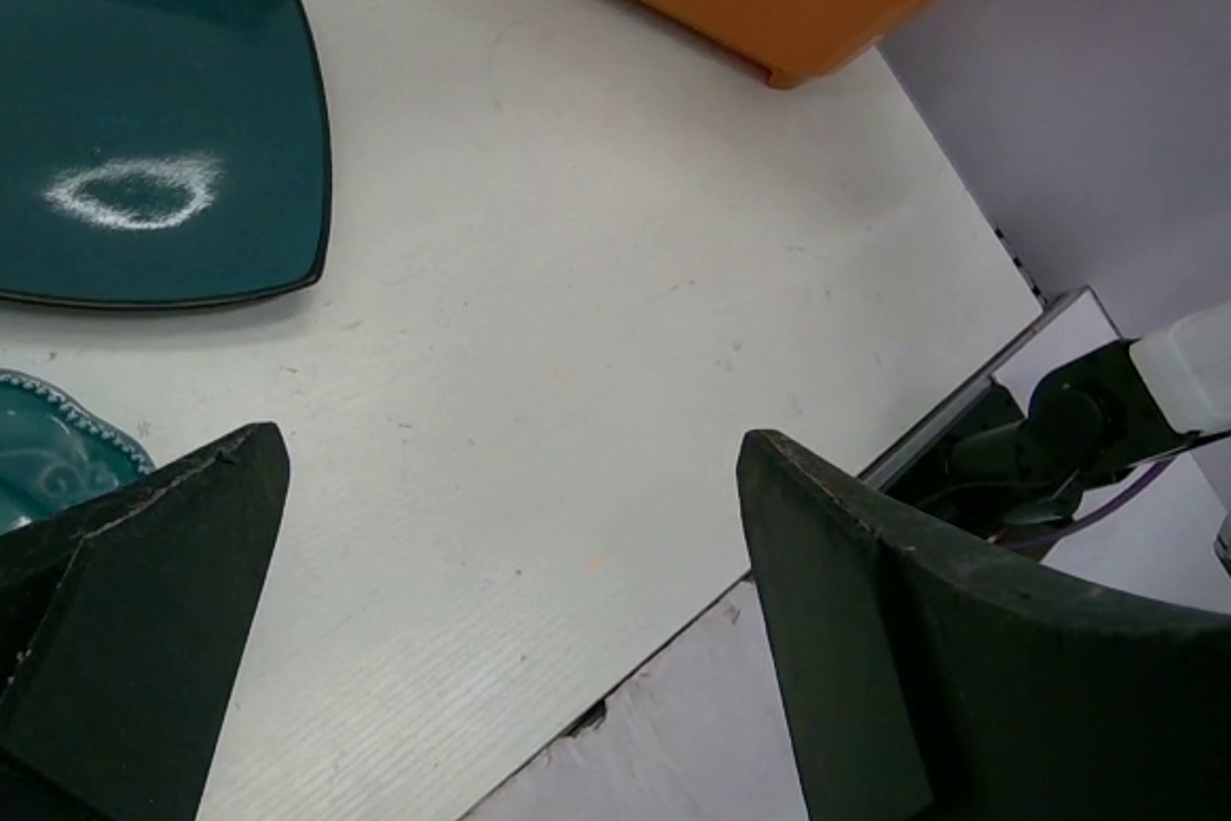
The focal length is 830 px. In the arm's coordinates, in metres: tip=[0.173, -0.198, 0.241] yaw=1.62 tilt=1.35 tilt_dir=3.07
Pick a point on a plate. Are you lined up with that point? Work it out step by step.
Plate: pixel (104, 121)
Spot straight below the gripper: (254, 605)
Offset right in the image ≈ -0.096 m
Offset up in the image ≈ 0.189 m
Image right, in the arm's axes = (cos(yaw), sin(yaw)) = (cos(1.62), sin(1.62)) = (-0.049, 0.999)
Image up, in the arm's axes = (-sin(yaw), cos(yaw)) = (-0.999, -0.049)
Move = offset right × image right + offset up × image up = -0.096 × (-0.049, 0.999) + 0.189 × (-0.999, -0.049) = (-0.184, -0.105) m
Goal = tip + move = (0.173, -0.198) + (-0.184, -0.105) = (-0.011, -0.303) m
Length of the move = √((-0.184)² + (-0.105)²) = 0.212 m
Lined up (within 0.02 m)? 0.212 ≥ 0.02, so no
